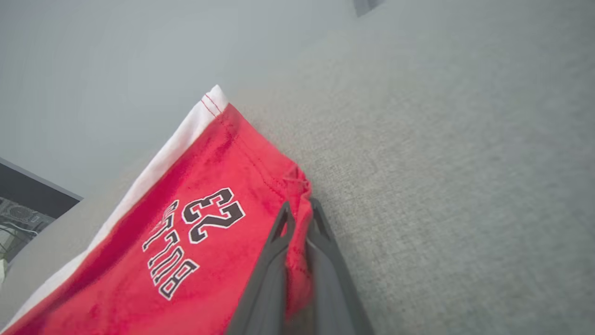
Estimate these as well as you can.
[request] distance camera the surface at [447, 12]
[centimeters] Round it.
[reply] about 16 centimeters
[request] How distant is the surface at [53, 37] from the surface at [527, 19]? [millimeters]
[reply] about 690 millimeters
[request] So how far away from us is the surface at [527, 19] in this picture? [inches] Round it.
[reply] about 5 inches
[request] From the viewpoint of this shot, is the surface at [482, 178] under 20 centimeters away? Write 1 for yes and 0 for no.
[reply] 1
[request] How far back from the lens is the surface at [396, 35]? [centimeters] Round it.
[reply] about 17 centimeters
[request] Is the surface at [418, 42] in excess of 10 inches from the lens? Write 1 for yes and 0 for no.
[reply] 0
